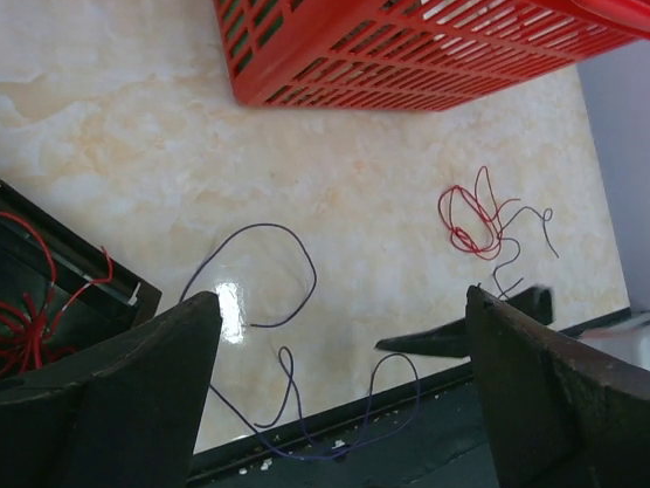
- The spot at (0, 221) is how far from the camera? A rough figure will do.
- 23 cm
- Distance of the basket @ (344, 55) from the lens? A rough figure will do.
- 29 cm
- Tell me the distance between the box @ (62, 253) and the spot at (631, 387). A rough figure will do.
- 26 cm
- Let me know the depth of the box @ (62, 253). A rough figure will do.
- 25 cm
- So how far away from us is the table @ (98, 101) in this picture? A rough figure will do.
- 31 cm
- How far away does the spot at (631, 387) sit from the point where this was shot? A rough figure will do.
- 7 cm
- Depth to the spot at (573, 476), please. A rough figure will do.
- 8 cm
